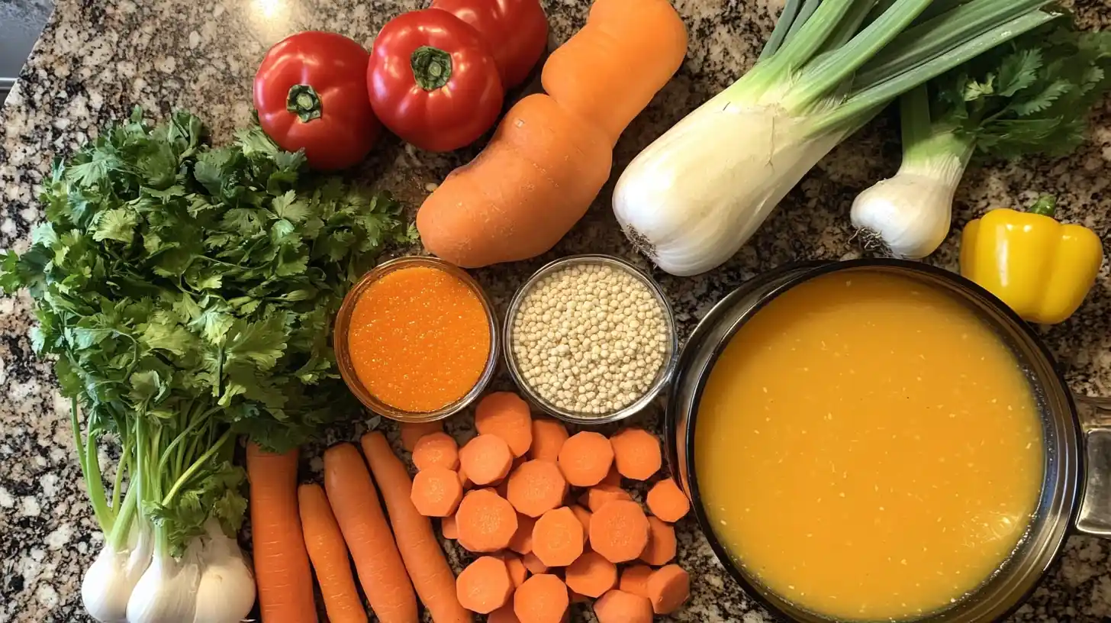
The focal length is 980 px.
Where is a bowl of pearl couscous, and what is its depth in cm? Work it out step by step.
Pixel: (590, 340)
Edges: (506, 321), (677, 357)
Size in the image = sqrt((677 - 506)^2 + (357 - 321)^2) = 175 px
True size: about 9.7 cm
Depth = focal length * true size / size in the image = 980 * 9.7 / 175 = 54.3 cm
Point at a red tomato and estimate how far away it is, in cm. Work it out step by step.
Pixel: (433, 80)
Edges: (392, 19), (473, 140)
Size in the image = sqrt((473 - 392)^2 + (140 - 19)^2) = 146 px
True size: about 7.4 cm
Depth = focal length * true size / size in the image = 980 * 7.4 / 146 = 49.7 cm
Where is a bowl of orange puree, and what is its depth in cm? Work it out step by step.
Pixel: (417, 340)
Edges: (407, 421), (426, 257)
Size in the image = sqrt((426 - 407)^2 + (421 - 257)^2) = 165 px
True size: about 9.1 cm
Depth = focal length * true size / size in the image = 980 * 9.1 / 165 = 54.0 cm
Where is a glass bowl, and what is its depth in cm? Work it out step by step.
Pixel: (655, 381)
Edges: (509, 307), (674, 372)
Size in the image = sqrt((674 - 509)^2 + (372 - 307)^2) = 177 px
True size: about 9.8 cm
Depth = focal length * true size / size in the image = 980 * 9.8 / 177 = 54.3 cm
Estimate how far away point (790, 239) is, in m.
0.56
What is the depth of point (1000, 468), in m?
0.48
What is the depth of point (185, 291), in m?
0.49
